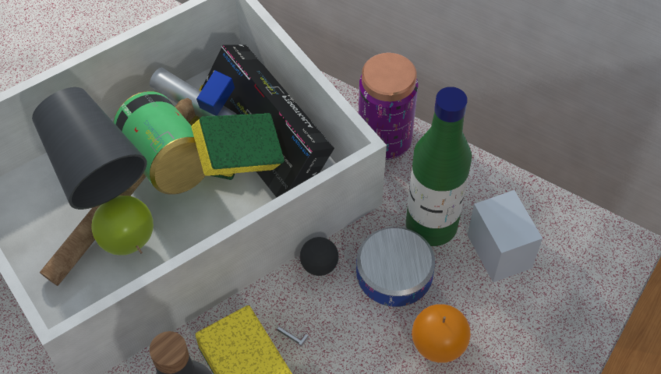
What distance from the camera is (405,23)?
1.563 m

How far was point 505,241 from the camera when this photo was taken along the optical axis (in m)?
1.047

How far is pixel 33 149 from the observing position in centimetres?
117.2

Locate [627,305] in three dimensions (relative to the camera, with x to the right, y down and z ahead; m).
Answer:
(0.324, 0.129, 1.080)

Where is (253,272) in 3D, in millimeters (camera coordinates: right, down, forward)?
(-84, 93, 1079)

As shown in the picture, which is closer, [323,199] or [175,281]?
[175,281]

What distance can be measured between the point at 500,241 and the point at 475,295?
0.252ft

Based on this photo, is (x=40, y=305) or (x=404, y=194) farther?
(x=404, y=194)

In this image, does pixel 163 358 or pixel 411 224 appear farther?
pixel 411 224

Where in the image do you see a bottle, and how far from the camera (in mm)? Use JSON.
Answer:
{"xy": [440, 171], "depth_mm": 1000}

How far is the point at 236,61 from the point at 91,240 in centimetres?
26.3

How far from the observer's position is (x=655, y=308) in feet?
6.530

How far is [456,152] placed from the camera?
988mm

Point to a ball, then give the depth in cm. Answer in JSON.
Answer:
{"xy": [319, 256], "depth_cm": 106.9}

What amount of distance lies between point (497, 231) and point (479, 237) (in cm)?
3.9

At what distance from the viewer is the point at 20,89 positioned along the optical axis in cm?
109.3

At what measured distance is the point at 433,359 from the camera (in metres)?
1.019

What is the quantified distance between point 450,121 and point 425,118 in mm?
777

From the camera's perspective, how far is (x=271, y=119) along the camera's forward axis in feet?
3.631
